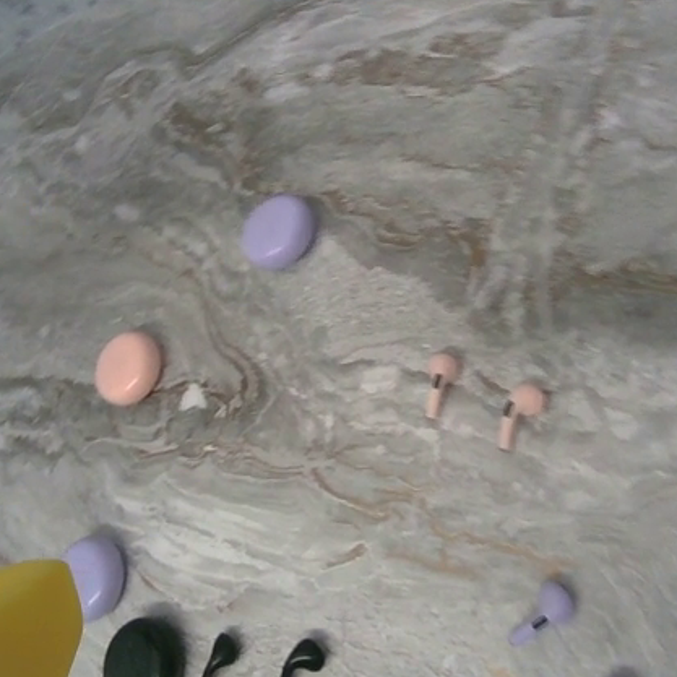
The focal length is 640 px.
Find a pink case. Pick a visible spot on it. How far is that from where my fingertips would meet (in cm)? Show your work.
Where the fingertips would meet: at (389, 583), depth ≈ 9.3 cm
Pink case: at (130, 366), depth ≈ 40.8 cm
Forward = object depth - fingertip depth = 40.8 - 9.3 = 31.5 cm
Right of the fingertips ≈ -16.3 cm
Down from the fingertips ≈ -2.1 cm
Distance = √(forward² + right² + down²) = √(31.5² + (-16.3)² + (-2.1)²) = 35.5 cm
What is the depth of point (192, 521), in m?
0.374
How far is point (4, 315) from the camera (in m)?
0.529
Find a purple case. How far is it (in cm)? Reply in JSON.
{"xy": [278, 231], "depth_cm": 38.0}
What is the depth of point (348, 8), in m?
0.437
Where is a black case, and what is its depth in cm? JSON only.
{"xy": [143, 664], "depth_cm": 34.0}
